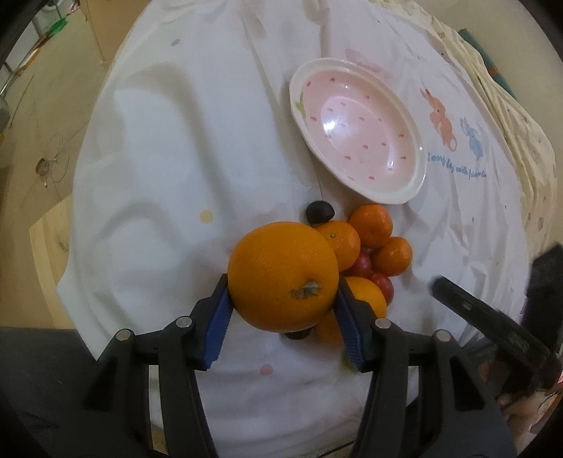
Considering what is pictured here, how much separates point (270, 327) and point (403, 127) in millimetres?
300

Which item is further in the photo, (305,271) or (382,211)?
(382,211)

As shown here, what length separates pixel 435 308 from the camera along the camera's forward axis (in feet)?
0.67

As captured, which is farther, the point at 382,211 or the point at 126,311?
the point at 382,211

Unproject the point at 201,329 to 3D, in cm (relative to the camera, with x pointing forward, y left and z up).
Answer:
(7.1, 3.1, -3.9)

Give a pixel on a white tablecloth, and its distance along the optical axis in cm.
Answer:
(176, 159), 14.0 cm

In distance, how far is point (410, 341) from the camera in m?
0.06

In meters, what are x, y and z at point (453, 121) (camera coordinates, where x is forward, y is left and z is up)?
(0.321, -0.372, 0.228)

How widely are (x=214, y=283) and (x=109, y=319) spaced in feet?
0.28

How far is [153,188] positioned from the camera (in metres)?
0.13

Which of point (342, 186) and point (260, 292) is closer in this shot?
point (260, 292)

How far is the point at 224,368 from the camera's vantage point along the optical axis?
0.12 m

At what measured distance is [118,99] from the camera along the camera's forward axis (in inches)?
5.00

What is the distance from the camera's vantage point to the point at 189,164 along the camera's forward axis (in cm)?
14.5

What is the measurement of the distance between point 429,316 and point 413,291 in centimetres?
4.4

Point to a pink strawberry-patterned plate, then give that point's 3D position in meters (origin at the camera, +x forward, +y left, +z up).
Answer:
[355, 130], at (0.233, -0.088, 0.115)

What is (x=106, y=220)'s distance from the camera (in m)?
0.12

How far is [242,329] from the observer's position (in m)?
0.14
